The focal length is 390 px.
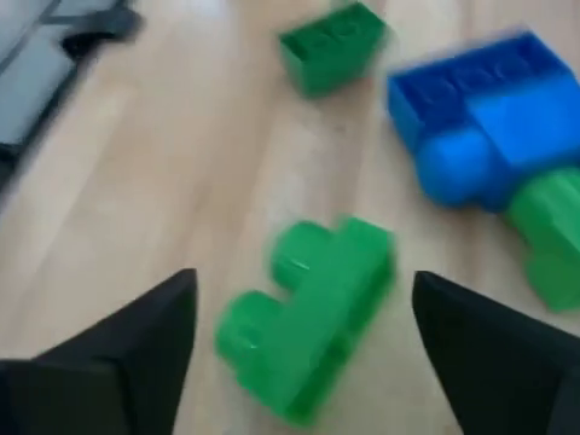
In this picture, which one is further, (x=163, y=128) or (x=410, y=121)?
(x=163, y=128)

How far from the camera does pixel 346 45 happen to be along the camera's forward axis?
7.37 inches

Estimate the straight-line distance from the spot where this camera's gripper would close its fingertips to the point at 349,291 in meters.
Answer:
0.01

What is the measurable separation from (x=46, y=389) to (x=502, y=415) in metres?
0.08

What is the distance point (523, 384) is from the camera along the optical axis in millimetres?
68

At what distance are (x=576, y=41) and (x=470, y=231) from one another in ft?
0.39

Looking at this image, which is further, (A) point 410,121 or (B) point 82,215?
(B) point 82,215

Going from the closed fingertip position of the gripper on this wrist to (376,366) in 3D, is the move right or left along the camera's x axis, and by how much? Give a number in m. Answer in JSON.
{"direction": "right", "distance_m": 0.023}

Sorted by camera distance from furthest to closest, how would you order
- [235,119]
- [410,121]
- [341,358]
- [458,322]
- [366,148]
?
1. [235,119]
2. [366,148]
3. [410,121]
4. [341,358]
5. [458,322]

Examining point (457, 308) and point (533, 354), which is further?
point (457, 308)

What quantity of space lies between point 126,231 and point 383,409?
0.425ft

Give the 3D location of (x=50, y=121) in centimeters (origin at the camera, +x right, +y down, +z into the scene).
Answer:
(-14.4, -5.8, 22.6)

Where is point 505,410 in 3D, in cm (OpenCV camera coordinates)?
(4.0, 3.6, 7.3)

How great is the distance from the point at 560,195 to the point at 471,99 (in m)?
0.05

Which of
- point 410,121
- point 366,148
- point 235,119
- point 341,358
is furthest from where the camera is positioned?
point 235,119

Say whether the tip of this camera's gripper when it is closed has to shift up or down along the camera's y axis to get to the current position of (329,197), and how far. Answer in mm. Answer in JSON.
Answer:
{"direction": "up", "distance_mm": 28}

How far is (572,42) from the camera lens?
19.2cm

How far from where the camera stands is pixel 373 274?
0.391ft

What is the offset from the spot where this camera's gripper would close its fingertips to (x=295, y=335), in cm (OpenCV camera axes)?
(-0.4, 1.4, 0.1)

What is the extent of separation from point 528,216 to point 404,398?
0.07 m

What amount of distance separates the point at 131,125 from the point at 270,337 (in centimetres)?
15.7

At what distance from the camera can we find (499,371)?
74mm

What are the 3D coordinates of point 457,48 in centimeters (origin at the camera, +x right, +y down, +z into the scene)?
(8.5, -8.6, 20.2)

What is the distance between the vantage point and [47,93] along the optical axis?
9.53 inches

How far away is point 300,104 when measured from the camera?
20.0cm

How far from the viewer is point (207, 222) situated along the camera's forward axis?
17.2 centimetres

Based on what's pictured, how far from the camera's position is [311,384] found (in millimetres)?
109
